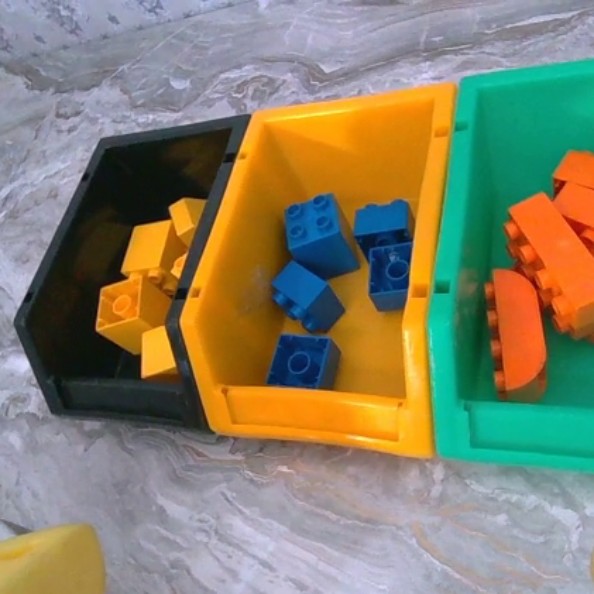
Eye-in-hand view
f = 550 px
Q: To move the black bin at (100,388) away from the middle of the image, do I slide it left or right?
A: left
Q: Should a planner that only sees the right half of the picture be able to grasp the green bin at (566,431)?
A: yes
